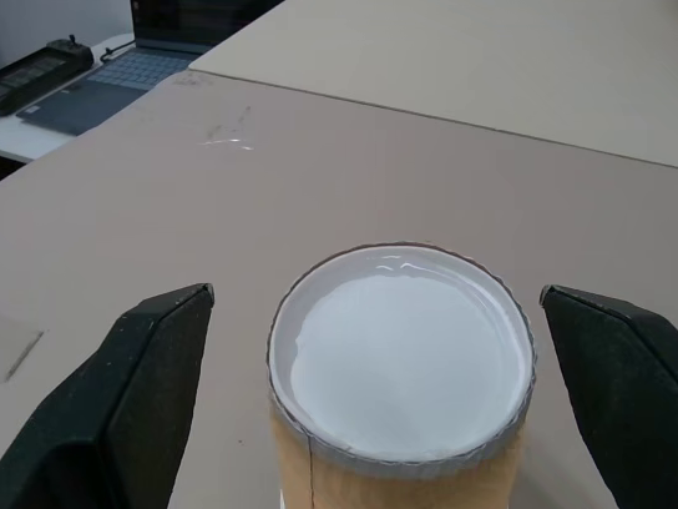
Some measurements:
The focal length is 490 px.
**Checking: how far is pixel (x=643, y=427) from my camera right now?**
7.0 centimetres

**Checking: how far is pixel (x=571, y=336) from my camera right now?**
9.2 centimetres

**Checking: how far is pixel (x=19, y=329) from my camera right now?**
21.0 centimetres

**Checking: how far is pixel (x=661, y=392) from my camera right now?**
6.7 centimetres

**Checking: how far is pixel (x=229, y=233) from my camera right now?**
24.6 centimetres

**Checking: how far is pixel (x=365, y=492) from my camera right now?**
8.8 centimetres

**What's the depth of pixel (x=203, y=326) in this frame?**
10.1 centimetres

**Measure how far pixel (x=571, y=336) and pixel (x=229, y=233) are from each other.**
18.4 centimetres

